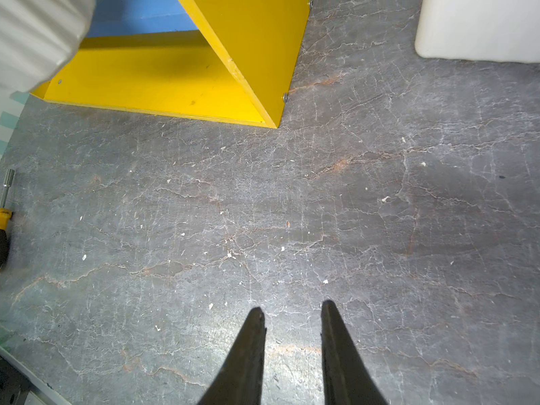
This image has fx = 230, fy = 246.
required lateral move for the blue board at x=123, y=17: left
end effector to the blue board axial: 158 mm
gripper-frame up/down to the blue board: up 126 mm
